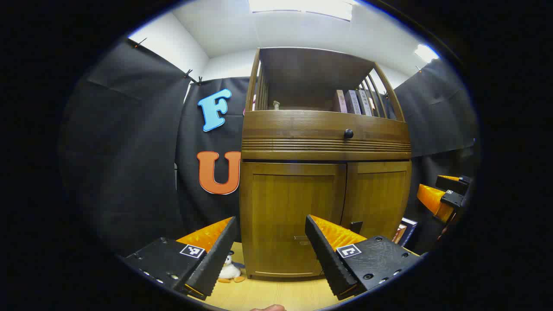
### quick check: the dark knob or point (277, 63) closer to cam? It may not be in the frame, in which case answer "none".
the dark knob

### Is the shoe cabinet at (324, 142) less than 17 cm out from the lens? Write 1 for yes and 0 for no. It may not be in the frame, in which case answer "none".
0

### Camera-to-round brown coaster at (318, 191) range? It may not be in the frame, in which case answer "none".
none

